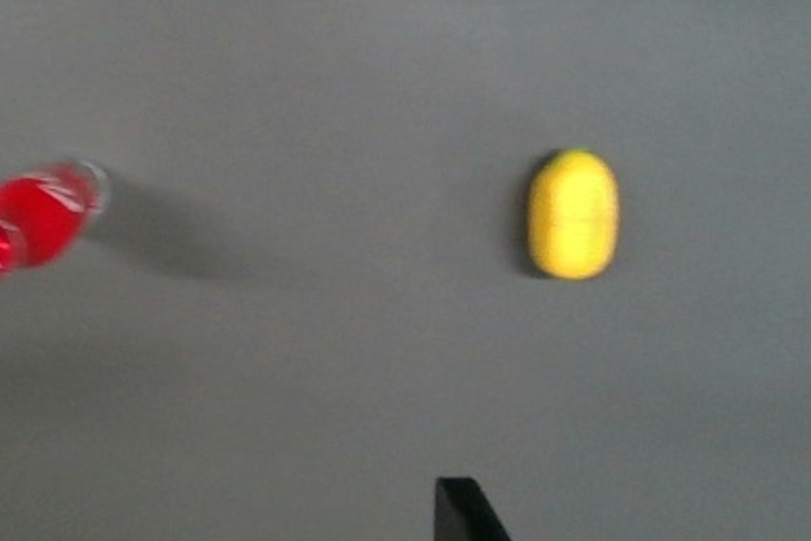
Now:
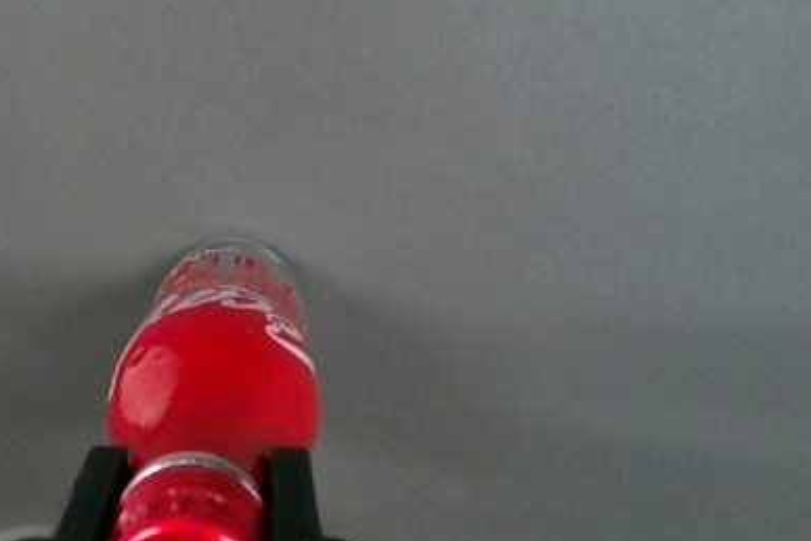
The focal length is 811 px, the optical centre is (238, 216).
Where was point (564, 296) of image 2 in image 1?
[241, 182]
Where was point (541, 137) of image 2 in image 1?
[223, 95]
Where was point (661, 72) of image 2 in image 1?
[287, 59]
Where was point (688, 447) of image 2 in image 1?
[315, 265]
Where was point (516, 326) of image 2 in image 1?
[216, 198]
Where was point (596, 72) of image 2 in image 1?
[251, 59]
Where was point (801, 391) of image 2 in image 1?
[375, 233]
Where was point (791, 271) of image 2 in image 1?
[365, 167]
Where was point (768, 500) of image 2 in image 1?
[361, 294]
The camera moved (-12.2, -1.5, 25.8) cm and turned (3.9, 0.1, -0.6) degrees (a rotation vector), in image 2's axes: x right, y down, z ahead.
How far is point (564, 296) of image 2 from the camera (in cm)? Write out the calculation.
Same point in image 1: (241, 182)
Lens distortion: small
With the camera's turn undone = (241, 182) rotated by (-3.9, -0.1, 0.6) degrees = (240, 237)
Disparity in x = 240 − 564 = -324 px
Pixels from centre = 240 − 238 = 2 px
Depth = (focal length × move right − pixels from centre × move ahead) ÷ disparity = (811 × (-12.2) − 2 × 25.8) ÷ (-324) = (-9894.2 − 51.6) ÷ (-324) = -9945.8 ÷ (-324) = 30.7 cm
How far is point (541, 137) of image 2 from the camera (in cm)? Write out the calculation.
Same point in image 1: (223, 95)
Lens distortion: small
With the camera's turn undone = (223, 95) rotated by (-3.9, -0.1, 0.6) degrees = (223, 151)
Disparity in x = 223 − 541 = -318 px
Pixels from centre = 223 − 238 = -15 px
Depth = (focal length × move right − pixels from centre × move ahead) ÷ disparity = (811 × (-12.2) − (-15) × 25.8) ÷ (-318) = (-9894.2 − (-387)) ÷ (-318) = -9507.2 ÷ (-318) = 29.9 cm
